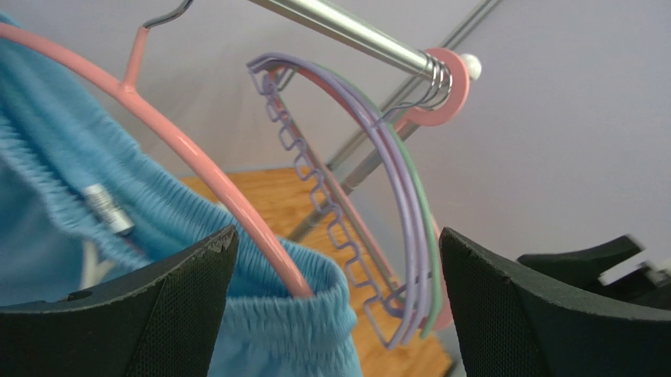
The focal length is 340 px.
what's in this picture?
a close-up from a gripper camera showing a pink hanger in some blue fabric, next to a metal rack with more pink, purple and green hangers on it.
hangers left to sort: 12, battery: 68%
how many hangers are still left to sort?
there are 12 hangers left to sort.
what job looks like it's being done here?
it looks like blue fabric is being put on or taken off a hanger by a clothes rack.
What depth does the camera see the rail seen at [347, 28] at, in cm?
24.0
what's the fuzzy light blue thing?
it's a piece of soft blue fabric, maybe a towel or a garment.
